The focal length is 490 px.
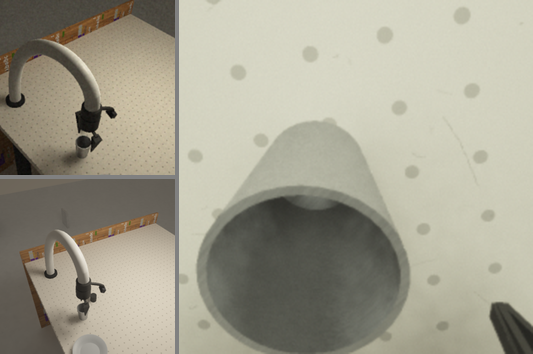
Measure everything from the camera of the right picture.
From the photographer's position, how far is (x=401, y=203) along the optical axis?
0.239 meters

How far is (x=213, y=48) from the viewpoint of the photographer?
0.205m

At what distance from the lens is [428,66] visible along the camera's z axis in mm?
212

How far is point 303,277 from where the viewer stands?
0.638 feet
